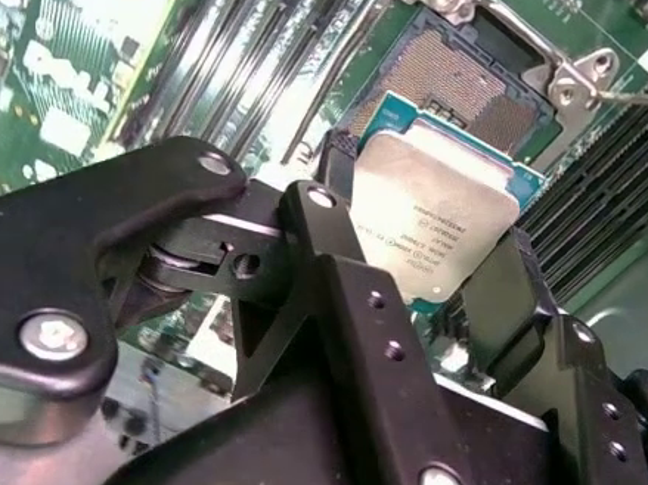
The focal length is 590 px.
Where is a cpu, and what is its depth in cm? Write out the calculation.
Location: (436, 215)
Endpoints: (351, 166), (494, 248)
Size in pixels = sqrt((494 - 351)^2 + (248 - 166)^2) = 165 px
Actual size: about 4.4 cm
Distance from the camera = focal length * actual size / size in pixels = 590 * 4.4 / 165 = 15.7 cm
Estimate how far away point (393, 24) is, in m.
0.165
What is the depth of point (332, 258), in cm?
9.1
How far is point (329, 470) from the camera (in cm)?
6.6
